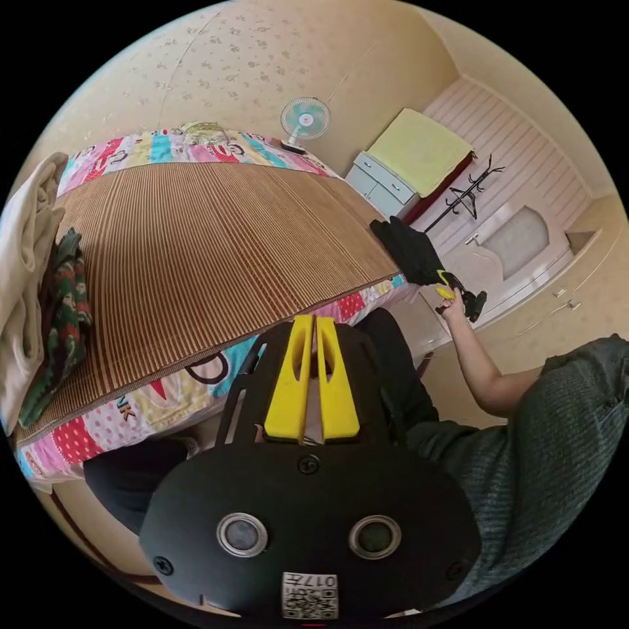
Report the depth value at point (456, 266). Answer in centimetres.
199.1 centimetres

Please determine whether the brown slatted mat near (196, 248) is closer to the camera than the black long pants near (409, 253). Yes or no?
Yes

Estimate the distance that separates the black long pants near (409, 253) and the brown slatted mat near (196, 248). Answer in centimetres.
87.1 centimetres

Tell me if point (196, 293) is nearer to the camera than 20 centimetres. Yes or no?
No

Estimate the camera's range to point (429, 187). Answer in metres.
1.533 metres

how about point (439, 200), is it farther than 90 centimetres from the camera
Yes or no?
Yes

